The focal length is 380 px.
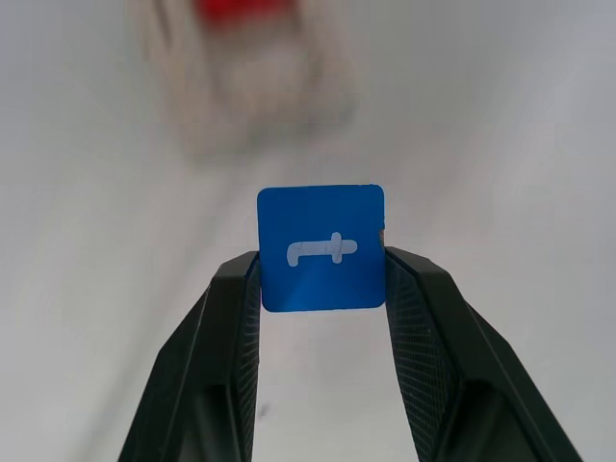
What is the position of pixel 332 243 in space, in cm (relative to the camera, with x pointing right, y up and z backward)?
(0.8, -0.3, -9.7)

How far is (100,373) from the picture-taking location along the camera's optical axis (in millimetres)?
138

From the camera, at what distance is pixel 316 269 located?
0.10m

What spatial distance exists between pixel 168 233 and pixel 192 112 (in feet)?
0.15

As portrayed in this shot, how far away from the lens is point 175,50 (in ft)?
0.44

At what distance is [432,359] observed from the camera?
0.215ft

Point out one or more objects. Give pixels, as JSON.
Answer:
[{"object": "wooden tray", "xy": [255, 91]}]

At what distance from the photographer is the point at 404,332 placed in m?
0.08

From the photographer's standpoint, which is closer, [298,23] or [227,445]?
[227,445]

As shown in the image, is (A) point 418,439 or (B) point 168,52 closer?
(A) point 418,439

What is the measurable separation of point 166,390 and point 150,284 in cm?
8.9

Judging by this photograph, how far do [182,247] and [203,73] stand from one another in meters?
0.06

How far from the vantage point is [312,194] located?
0.10 m

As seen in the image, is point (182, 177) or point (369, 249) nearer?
point (369, 249)

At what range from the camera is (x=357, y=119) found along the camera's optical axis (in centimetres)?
14.0

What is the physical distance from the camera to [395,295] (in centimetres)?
8.9

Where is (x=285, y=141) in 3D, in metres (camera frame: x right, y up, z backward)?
(-0.006, 0.033, -0.139)

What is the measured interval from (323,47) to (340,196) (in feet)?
0.24
